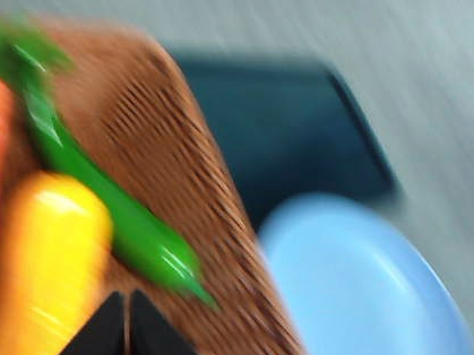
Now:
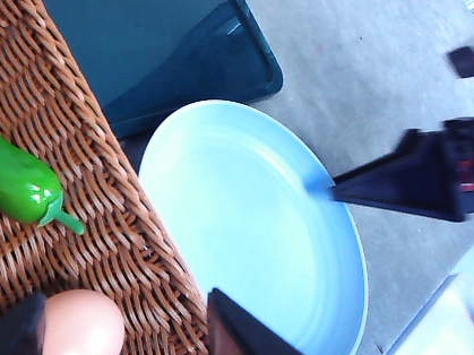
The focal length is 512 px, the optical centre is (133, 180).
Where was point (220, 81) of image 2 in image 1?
[336, 186]
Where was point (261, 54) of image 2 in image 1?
[378, 165]
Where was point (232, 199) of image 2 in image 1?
[345, 300]
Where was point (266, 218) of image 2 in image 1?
[379, 325]
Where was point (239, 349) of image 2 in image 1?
on the gripper
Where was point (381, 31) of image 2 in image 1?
out of view
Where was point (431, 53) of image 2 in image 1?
out of view
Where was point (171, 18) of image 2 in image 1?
[293, 125]
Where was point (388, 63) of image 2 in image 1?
out of view
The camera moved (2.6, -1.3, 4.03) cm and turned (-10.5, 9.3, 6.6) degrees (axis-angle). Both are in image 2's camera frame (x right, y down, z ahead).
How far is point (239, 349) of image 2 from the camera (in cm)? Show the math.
In image 1: it moves with the camera, so can't triangulate
Depth: about 9.8 cm
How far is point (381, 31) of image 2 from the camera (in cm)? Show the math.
In image 1: out of view, so can't triangulate
Depth: about 63.3 cm
